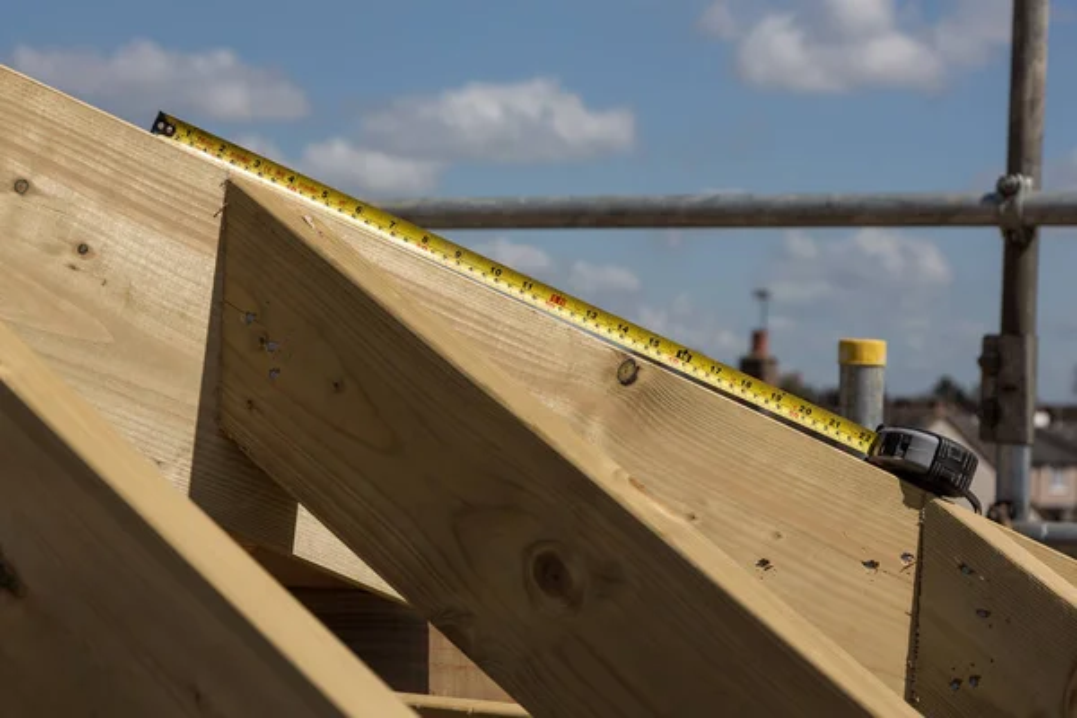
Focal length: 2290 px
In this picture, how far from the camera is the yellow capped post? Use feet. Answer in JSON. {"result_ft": 7.2}
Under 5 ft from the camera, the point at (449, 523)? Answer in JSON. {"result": true}
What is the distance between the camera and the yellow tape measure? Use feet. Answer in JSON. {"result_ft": 5.7}
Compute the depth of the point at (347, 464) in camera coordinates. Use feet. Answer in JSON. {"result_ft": 4.3}
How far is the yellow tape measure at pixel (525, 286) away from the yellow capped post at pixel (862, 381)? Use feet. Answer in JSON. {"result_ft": 1.8}
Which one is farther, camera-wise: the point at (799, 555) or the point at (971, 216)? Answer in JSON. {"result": "point at (971, 216)"}
